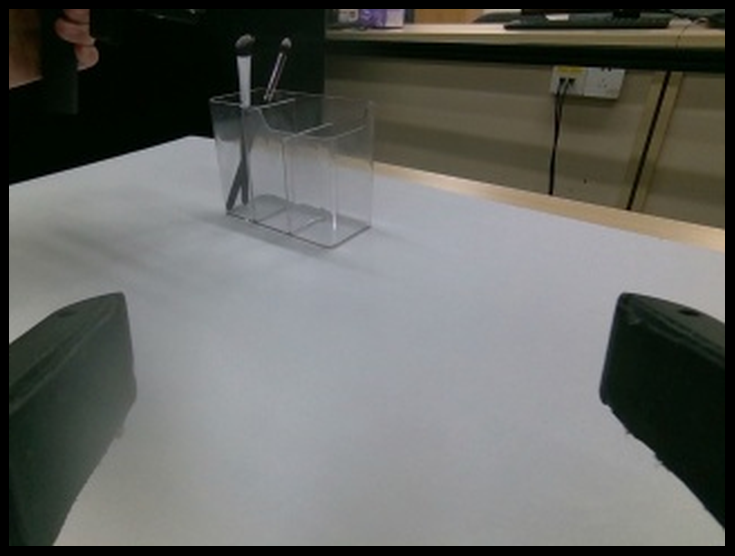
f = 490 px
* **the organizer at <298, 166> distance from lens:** 0.352 m
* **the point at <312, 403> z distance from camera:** 0.232 m
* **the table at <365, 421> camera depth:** 0.223 m
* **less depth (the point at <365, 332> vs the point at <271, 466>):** the point at <271, 466>
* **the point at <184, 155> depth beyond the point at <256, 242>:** 0.216 m
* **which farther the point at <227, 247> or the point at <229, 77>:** the point at <229, 77>
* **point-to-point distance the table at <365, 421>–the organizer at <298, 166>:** 0.202 m
